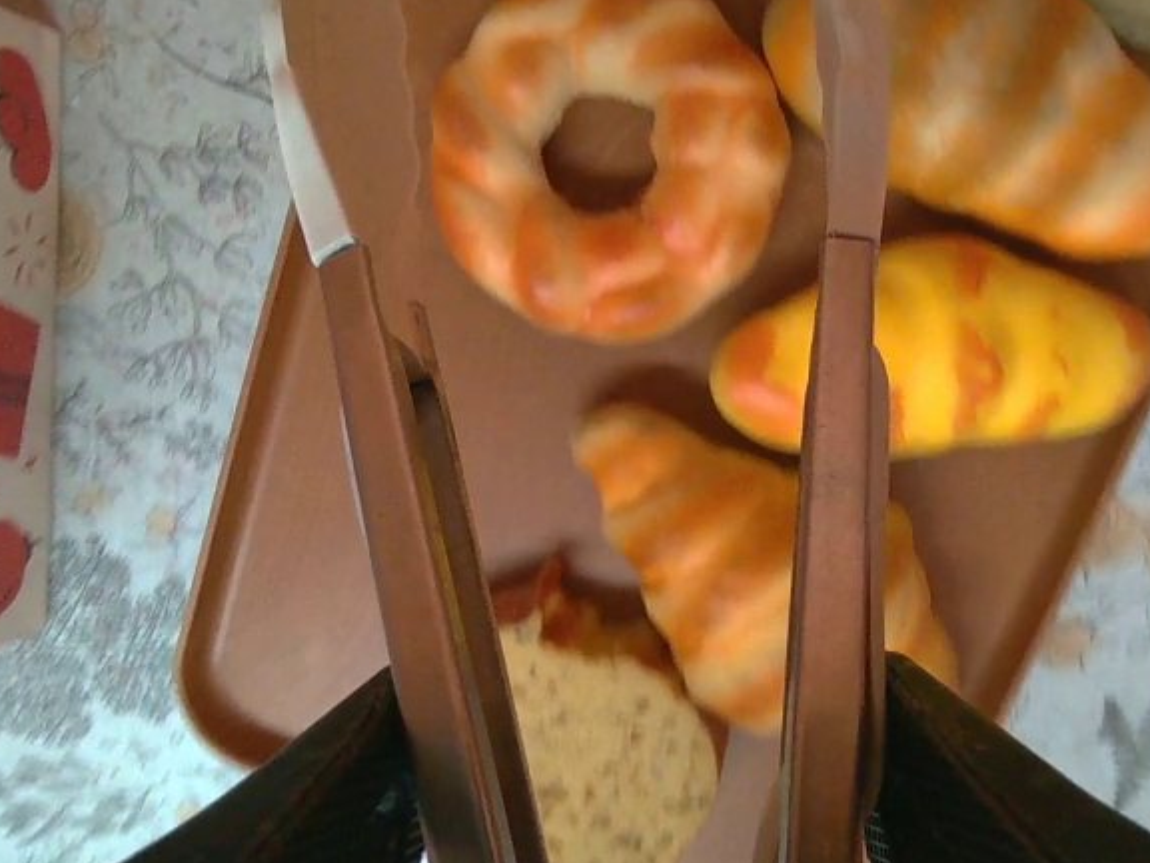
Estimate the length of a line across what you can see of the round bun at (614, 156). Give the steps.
Actual size ~ 10.4 cm
Endpoints: (432, 156), (789, 156)
Size in the image = 789 - 432 = 357 px
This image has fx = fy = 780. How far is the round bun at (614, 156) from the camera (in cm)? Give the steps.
Depth = focal length * actual size / size in the image = 780 * 10.4 / 357 = 22.7 cm
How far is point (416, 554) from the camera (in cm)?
8.3
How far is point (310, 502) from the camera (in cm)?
26.7
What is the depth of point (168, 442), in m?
0.273
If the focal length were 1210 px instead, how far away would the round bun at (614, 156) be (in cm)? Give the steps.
Depth = focal length * actual size / size in the image = 1210 * 10.4 / 357 = 35.2 cm
